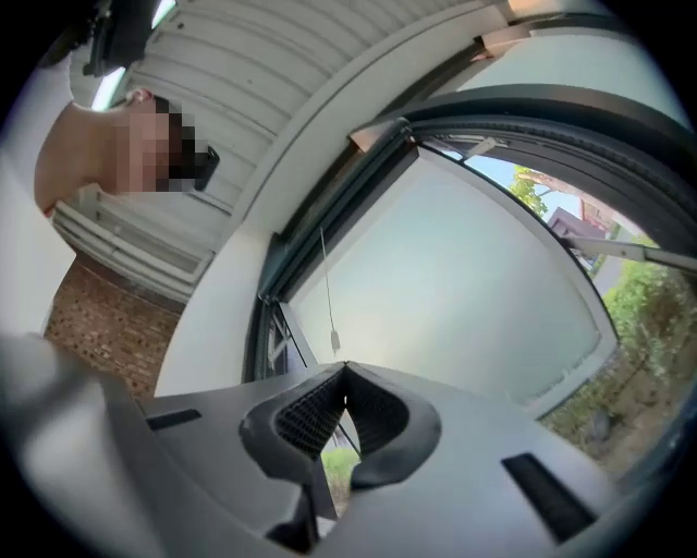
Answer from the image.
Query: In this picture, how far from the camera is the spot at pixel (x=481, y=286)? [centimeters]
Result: 32.2 centimeters
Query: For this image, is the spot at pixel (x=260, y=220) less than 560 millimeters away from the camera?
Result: No
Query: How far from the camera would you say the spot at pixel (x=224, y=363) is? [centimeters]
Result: 42.1 centimeters
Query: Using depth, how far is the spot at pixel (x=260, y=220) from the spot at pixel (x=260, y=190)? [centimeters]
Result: 23.0 centimeters
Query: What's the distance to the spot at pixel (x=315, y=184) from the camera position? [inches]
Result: 42.3 inches
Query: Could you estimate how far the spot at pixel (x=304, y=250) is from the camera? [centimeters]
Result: 55.5 centimeters
